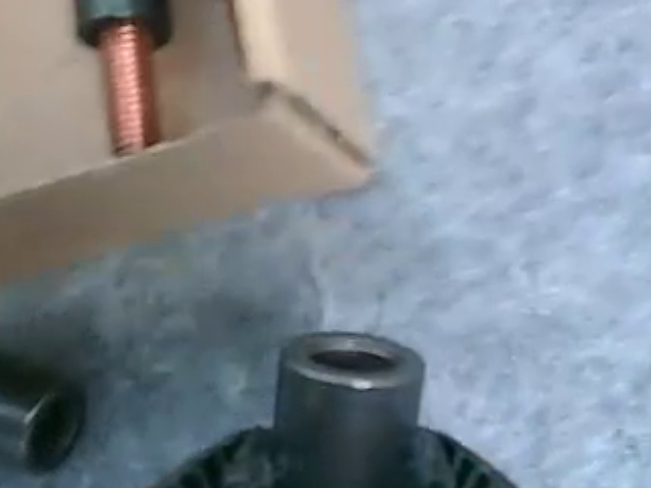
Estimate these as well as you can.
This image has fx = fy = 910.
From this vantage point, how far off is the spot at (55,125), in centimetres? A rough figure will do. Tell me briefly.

It's roughly 19 centimeters from the lens.

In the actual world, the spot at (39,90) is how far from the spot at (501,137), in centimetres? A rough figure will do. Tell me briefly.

Looks like 10 centimeters.

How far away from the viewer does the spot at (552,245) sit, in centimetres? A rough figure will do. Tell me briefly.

The camera is 16 centimeters from the spot at (552,245).

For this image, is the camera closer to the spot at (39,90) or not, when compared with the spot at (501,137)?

No.

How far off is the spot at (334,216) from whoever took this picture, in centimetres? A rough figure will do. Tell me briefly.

17 centimeters or so.

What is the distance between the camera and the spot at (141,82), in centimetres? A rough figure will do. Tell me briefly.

It's about 18 centimeters away.

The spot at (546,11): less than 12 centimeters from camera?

No.

